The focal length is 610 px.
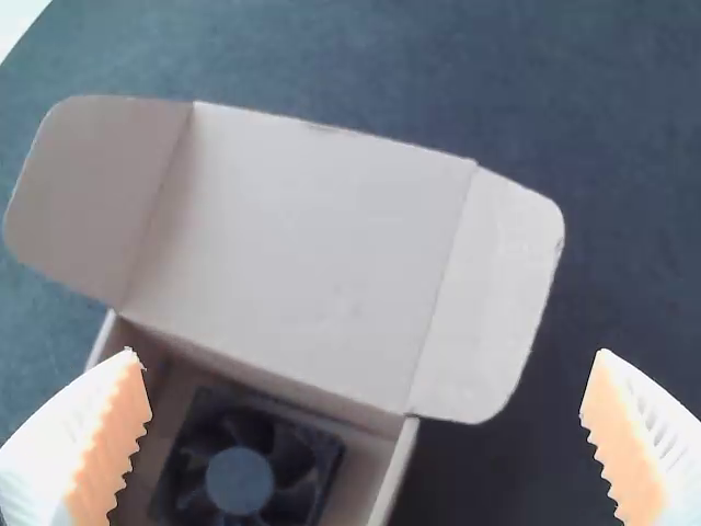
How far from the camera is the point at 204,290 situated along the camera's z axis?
0.30 m

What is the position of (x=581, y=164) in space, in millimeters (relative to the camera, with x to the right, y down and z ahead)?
(170, -85, 428)

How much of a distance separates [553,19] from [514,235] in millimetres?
334

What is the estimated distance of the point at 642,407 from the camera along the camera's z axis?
0.358ft

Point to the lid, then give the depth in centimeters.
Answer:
(308, 264), 29.4 centimeters

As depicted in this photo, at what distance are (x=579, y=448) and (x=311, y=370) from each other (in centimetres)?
18.3

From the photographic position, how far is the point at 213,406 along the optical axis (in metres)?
0.35

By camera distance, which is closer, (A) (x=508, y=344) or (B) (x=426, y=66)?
(A) (x=508, y=344)

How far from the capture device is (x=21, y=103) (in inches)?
20.28

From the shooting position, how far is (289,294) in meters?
0.29

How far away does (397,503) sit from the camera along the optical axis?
0.34m

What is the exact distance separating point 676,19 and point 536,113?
0.812 ft

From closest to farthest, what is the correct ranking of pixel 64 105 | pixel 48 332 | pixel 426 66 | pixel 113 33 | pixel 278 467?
pixel 64 105 → pixel 278 467 → pixel 48 332 → pixel 426 66 → pixel 113 33

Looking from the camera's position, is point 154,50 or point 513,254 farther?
point 154,50

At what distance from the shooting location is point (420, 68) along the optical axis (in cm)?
47.7

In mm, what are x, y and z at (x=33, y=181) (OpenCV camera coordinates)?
(-159, -46, 251)

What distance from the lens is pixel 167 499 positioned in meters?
0.32

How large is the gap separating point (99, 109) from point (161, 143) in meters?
0.05
